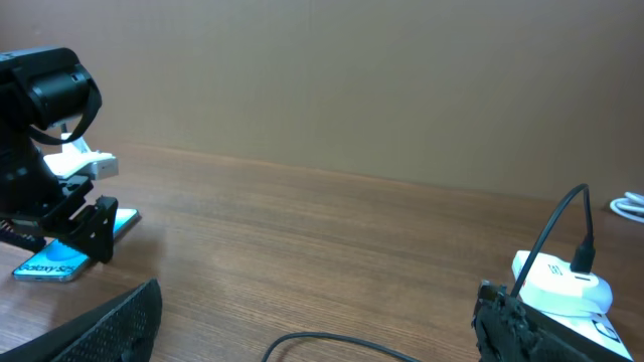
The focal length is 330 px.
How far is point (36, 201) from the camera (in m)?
0.314
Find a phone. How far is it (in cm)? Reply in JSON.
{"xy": [58, 262], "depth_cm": 36.7}
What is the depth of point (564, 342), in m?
0.062
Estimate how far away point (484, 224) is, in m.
0.483
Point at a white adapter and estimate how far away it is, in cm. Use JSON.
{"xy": [559, 292], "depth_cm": 28.8}
